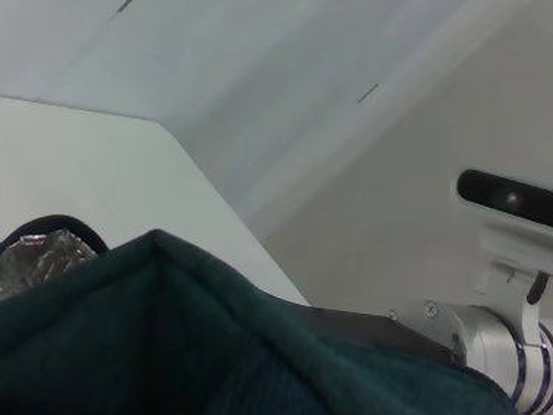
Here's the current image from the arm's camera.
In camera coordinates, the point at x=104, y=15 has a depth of 0.67 m.
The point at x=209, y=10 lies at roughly 0.78 m from the camera.
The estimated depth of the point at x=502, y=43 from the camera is 1.70 m.
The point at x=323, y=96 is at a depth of 1.26 m.
